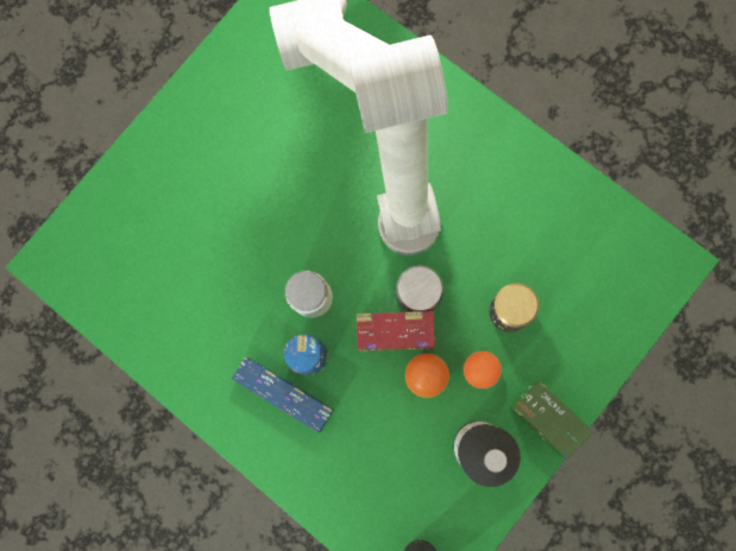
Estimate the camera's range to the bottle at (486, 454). about 3.5 ft
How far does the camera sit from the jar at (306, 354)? about 4.3 ft
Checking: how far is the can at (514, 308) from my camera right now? about 4.3 ft
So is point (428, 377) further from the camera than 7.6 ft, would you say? nope
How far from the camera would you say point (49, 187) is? about 8.2 ft
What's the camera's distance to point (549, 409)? about 4.3 ft
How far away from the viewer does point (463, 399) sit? about 4.6 ft
